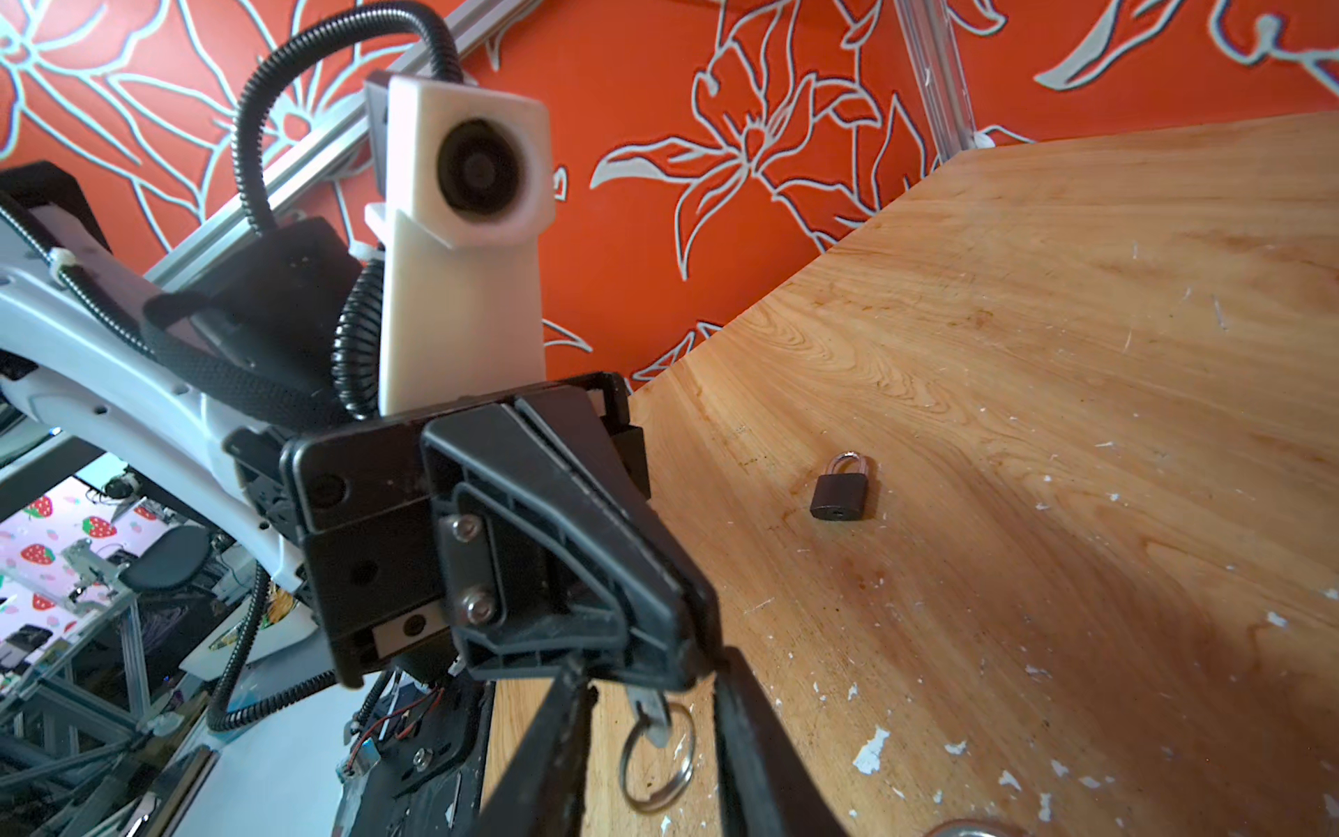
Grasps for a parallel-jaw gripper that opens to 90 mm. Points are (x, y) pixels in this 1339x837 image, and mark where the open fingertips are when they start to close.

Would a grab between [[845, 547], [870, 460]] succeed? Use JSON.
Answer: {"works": true}

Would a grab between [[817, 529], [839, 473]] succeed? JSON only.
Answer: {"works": true}

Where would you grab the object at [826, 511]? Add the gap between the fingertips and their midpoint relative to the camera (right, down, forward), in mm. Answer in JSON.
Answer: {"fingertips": [[803, 499], [886, 501]], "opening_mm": 54, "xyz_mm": [124, 60, 308]}

